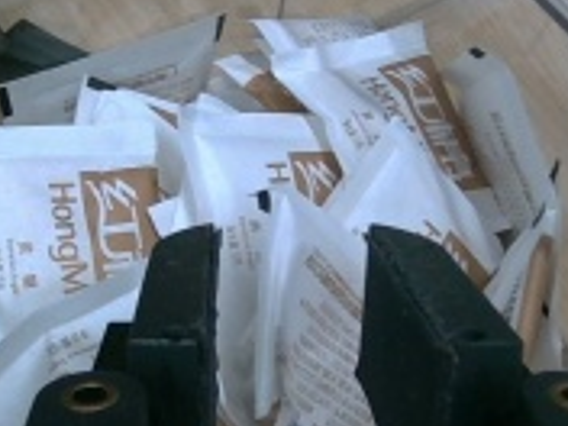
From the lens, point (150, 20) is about 20.3 centimetres away.
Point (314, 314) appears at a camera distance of 14.8 centimetres.
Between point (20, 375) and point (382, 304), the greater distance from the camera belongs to point (20, 375).
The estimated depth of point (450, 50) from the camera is 19.0 centimetres.
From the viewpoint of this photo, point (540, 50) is 15.4 centimetres away.
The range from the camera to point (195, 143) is 16.5 centimetres.
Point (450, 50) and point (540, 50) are 3.9 centimetres apart.
